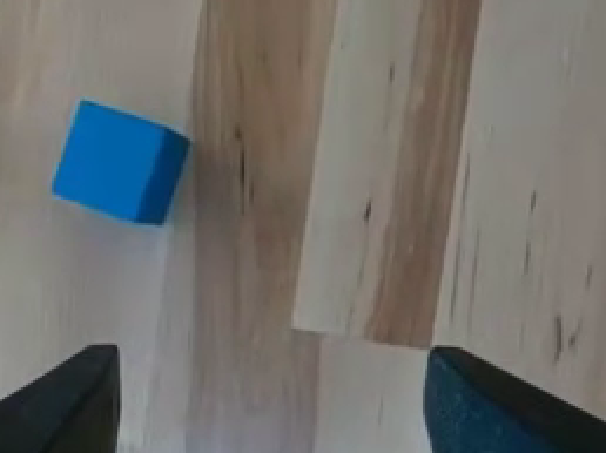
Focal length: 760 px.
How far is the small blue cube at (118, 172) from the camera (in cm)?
22.6
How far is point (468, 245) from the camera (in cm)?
23.8
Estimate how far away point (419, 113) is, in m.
0.24
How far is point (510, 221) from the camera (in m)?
0.23
